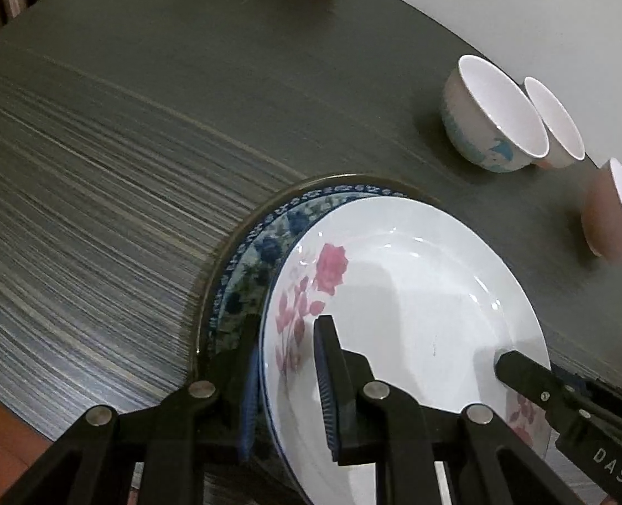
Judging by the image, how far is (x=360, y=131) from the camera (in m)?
0.244

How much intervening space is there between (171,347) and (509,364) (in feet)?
0.575

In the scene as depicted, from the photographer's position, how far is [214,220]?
184 mm

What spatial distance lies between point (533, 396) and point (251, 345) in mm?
141

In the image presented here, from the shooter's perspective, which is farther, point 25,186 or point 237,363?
point 25,186

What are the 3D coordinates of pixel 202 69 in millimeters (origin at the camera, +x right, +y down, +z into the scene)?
(-79, -135, 216)

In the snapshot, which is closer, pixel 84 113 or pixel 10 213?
pixel 10 213

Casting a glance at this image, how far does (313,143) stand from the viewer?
0.225 metres

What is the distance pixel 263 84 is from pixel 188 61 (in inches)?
2.42

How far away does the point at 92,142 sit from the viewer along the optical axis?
0.171m

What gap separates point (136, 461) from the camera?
0.063 m

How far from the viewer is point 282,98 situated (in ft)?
0.753

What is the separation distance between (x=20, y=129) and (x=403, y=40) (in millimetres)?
384

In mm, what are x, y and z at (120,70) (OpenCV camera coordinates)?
(-138, -132, 193)

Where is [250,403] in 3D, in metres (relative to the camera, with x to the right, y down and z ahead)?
(-0.015, 0.040, 0.082)

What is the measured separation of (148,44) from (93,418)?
26.3cm

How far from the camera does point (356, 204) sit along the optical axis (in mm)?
144

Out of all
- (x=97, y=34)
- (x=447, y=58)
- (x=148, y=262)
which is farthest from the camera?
(x=447, y=58)

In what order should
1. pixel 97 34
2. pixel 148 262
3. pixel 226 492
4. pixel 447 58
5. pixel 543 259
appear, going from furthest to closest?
1. pixel 447 58
2. pixel 543 259
3. pixel 97 34
4. pixel 148 262
5. pixel 226 492

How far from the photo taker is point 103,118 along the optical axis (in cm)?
17.8

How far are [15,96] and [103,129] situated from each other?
0.305 feet

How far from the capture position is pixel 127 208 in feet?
0.552

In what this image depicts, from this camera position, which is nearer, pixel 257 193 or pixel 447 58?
pixel 257 193
